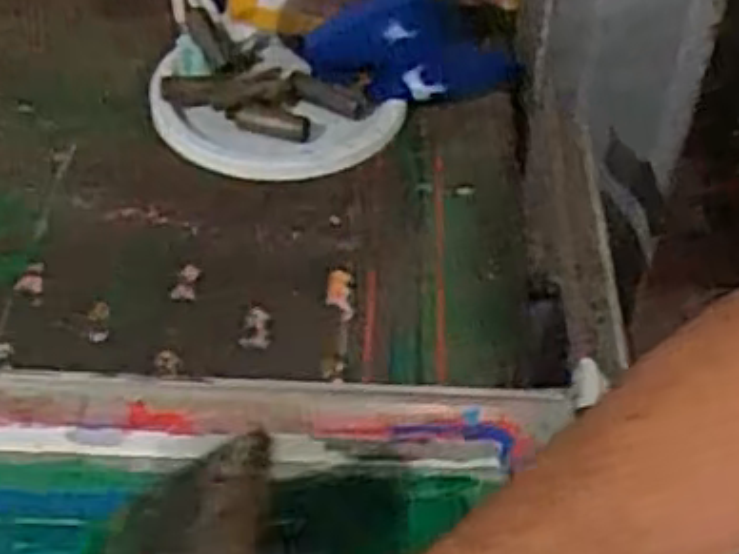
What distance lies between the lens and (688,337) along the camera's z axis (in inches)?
17.32

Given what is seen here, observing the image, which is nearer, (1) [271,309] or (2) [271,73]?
(1) [271,309]

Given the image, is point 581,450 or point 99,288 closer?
point 581,450

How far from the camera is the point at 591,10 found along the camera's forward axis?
2.716ft

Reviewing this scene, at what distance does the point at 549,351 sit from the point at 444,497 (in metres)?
0.162

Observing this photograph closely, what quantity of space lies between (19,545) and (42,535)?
12 mm

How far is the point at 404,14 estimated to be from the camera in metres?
0.831

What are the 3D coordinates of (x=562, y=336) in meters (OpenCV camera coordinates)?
(0.131, 0.040, 0.728)

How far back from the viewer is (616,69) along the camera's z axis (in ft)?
2.872

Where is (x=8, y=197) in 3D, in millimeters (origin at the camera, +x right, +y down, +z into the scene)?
(-243, -55, 738)

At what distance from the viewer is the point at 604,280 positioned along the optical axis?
75.3cm

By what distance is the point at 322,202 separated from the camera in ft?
2.494

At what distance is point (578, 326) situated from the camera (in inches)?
28.83

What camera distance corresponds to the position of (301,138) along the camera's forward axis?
80.3cm

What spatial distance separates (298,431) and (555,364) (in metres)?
0.201

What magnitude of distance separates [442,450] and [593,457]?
0.193 m

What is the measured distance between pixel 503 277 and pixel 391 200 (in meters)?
0.098

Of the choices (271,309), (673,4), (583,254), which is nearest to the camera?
(271,309)

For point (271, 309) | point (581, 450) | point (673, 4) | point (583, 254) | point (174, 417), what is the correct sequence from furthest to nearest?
point (673, 4) > point (583, 254) > point (271, 309) > point (174, 417) > point (581, 450)

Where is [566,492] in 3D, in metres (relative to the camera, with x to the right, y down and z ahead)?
(0.077, 0.083, 0.420)

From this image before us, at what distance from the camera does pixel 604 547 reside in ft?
1.360

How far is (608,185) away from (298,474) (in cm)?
48.0

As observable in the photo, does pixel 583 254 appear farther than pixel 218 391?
Yes
